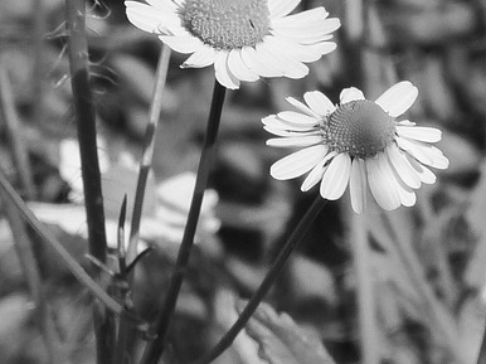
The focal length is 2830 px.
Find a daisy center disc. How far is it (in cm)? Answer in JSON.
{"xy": [227, 15], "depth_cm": 31.9}
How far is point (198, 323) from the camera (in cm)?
40.5
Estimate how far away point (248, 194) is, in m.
0.444
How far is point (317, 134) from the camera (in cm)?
31.2
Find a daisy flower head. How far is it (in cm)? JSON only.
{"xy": [232, 19], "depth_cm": 31.8}
